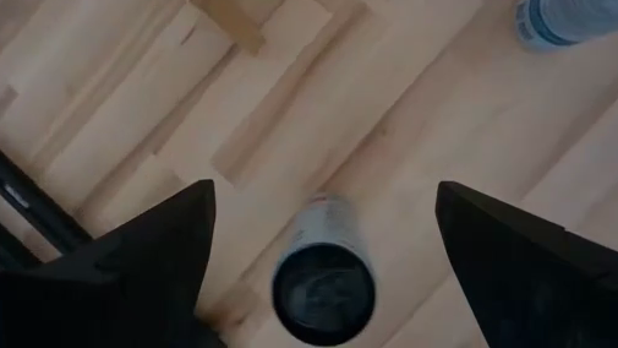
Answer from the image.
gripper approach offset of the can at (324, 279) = 0.071 meters
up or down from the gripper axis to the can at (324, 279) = down
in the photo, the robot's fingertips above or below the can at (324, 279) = above
